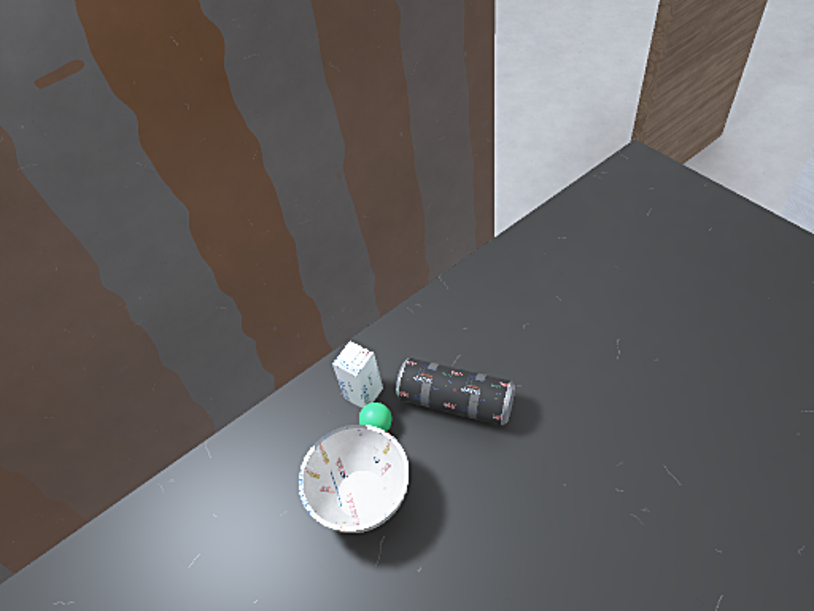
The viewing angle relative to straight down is 38 deg.
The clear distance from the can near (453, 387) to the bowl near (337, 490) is 6.3 centimeters.
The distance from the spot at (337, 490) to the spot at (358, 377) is 12.9 centimeters.
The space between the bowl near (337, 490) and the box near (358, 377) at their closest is 4.9 centimeters.
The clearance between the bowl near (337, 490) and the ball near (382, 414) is 1.8 centimeters.
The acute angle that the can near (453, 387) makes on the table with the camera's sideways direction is 19 deg.
